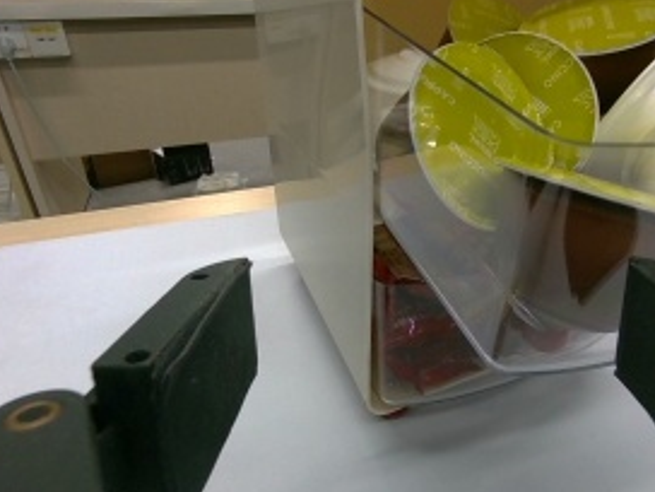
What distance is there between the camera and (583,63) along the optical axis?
15.9 cm

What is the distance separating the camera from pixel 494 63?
150 mm

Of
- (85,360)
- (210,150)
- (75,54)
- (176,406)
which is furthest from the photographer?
(210,150)

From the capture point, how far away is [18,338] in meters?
0.29

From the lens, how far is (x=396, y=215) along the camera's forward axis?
15.5 centimetres

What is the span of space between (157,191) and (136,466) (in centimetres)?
209.8

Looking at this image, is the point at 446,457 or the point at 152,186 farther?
the point at 152,186

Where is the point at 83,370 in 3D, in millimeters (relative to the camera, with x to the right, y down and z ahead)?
(-117, 60, 269)

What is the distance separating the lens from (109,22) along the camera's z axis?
1387mm

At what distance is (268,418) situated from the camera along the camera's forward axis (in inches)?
9.16

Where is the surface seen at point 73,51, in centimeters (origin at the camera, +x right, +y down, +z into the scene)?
(-62.9, -48.6, 140.5)

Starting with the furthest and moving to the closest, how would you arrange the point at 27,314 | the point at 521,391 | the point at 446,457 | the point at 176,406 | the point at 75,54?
the point at 75,54
the point at 27,314
the point at 521,391
the point at 446,457
the point at 176,406

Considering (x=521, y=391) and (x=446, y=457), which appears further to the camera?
(x=521, y=391)

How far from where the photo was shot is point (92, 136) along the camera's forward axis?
4.991 feet

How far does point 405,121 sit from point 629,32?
0.09 meters

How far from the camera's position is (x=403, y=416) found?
22.7cm

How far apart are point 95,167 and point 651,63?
2.16 m

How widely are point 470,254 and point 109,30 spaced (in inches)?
58.63

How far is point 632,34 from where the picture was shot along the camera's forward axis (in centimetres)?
15.8

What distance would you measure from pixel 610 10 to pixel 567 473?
0.573 feet

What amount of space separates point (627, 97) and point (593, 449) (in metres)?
0.14

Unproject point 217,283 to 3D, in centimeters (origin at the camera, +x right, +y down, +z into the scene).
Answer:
(-1.8, 0.6, 9.3)

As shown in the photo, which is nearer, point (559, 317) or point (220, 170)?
point (559, 317)
